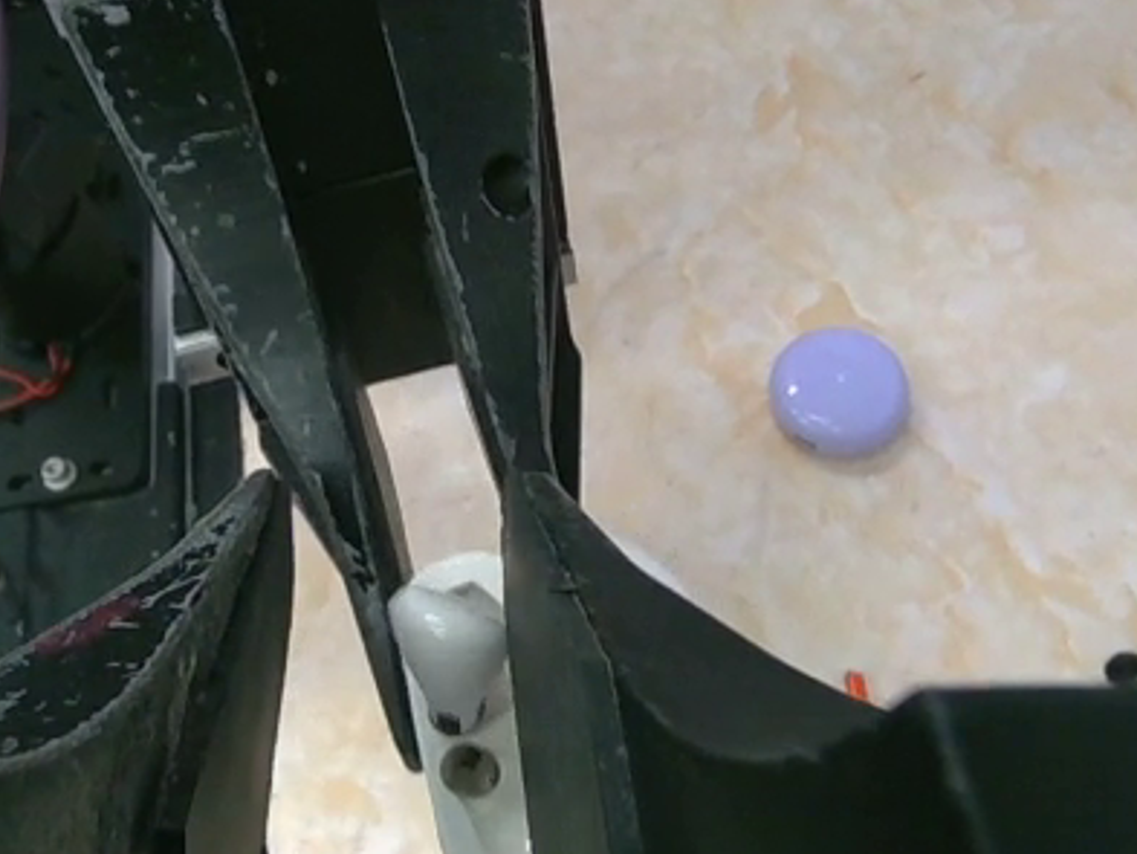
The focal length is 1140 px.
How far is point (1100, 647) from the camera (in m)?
0.373
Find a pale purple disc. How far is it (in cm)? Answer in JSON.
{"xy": [834, 380], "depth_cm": 41.5}
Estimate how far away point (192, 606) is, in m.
0.097
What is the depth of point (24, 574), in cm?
44.7
